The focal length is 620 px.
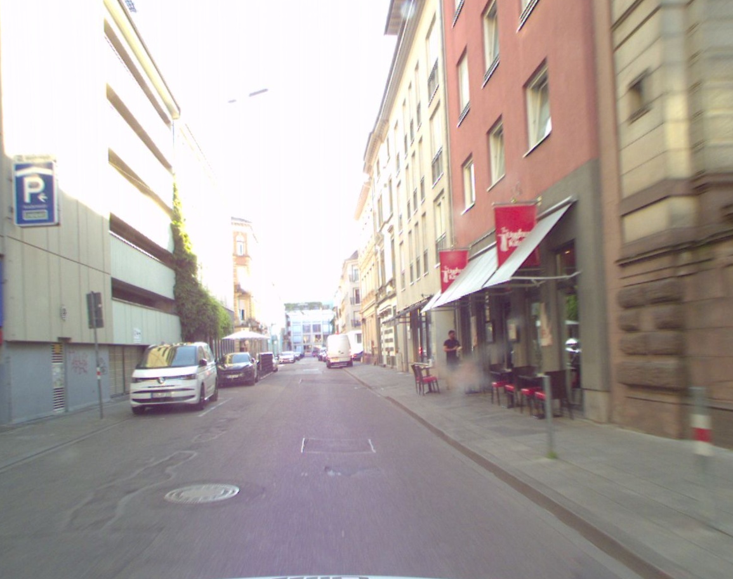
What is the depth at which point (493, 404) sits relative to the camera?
13629 millimetres

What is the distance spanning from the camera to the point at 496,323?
51.6 feet

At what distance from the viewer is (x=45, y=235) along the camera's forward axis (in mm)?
15996

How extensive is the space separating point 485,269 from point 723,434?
7.10 meters

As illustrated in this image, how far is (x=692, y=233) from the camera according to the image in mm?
8437

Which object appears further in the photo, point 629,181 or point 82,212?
point 82,212

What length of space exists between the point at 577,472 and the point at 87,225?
1727 centimetres

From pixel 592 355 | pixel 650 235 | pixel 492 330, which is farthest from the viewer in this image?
pixel 492 330

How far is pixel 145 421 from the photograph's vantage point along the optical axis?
551 inches

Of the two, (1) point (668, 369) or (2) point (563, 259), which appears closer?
(1) point (668, 369)

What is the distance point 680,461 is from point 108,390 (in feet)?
60.9

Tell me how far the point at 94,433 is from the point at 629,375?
33.4 ft

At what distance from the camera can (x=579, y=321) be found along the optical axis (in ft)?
35.4

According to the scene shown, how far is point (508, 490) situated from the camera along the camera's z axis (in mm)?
6647

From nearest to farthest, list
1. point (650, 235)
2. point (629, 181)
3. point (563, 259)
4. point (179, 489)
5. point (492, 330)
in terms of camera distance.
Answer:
point (179, 489), point (650, 235), point (629, 181), point (563, 259), point (492, 330)

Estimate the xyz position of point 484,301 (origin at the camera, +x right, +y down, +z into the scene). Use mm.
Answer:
(3128, 385, 17276)

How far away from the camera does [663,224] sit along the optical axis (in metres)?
8.60

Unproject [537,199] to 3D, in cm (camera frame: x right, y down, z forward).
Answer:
(328, -170, 1271)

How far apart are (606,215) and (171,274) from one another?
25090 mm

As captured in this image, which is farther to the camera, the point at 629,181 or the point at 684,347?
the point at 629,181

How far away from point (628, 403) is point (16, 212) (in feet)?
44.4

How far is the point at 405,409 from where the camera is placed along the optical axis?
14860 millimetres

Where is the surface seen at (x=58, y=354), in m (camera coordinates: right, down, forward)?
(-8.95, 1.85, 16.90)
